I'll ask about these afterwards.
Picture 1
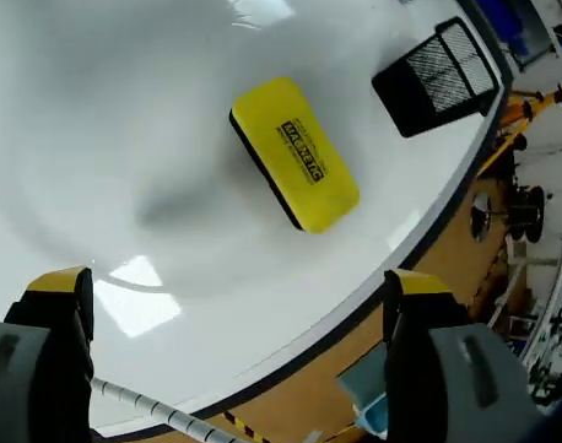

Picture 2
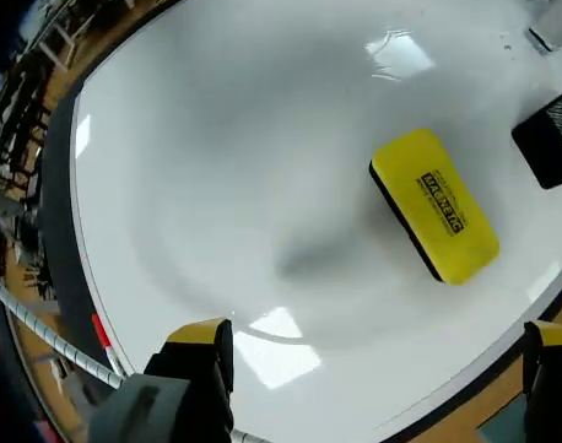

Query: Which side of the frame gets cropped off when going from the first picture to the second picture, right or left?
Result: Right.
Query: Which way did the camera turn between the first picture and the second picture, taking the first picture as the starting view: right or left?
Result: Left.
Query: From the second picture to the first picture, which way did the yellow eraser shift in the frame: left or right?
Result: Left.
